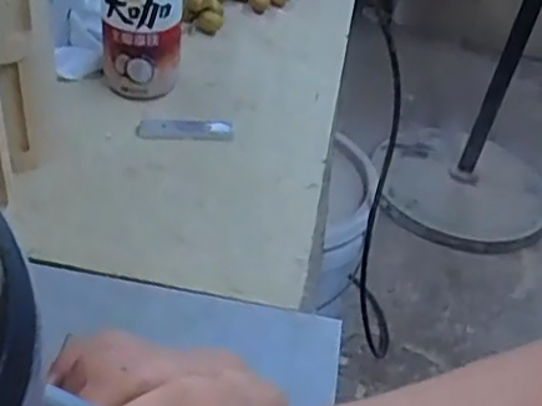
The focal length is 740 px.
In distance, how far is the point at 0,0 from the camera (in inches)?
18.62

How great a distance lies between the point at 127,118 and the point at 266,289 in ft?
0.717

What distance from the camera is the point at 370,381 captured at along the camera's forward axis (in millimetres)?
1294

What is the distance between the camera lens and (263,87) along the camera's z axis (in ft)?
2.235

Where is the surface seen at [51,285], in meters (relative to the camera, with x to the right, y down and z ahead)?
(-0.147, 0.055, 0.486)

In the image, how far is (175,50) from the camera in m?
0.651

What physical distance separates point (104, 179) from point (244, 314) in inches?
6.34

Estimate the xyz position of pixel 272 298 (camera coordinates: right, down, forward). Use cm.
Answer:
(0.1, 6.5, 50.4)

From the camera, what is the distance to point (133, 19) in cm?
60.0

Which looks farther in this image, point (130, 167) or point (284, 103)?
point (284, 103)

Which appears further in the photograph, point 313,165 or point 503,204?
point 503,204

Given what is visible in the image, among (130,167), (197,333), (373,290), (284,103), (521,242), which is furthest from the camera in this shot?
(521,242)

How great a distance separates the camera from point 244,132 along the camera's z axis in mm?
631

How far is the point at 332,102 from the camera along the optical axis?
0.690 metres

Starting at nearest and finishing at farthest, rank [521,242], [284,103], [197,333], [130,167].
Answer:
1. [197,333]
2. [130,167]
3. [284,103]
4. [521,242]

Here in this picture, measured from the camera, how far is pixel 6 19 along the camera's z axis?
487 millimetres

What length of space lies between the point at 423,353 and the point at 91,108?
36.90 inches

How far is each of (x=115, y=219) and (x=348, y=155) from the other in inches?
27.32

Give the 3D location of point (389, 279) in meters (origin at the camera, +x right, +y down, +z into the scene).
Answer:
(0.235, 0.153, 1.486)

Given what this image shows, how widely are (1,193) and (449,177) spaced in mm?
1318

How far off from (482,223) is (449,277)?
0.584 ft

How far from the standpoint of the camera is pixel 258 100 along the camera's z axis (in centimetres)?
67.3

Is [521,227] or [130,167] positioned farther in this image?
[521,227]
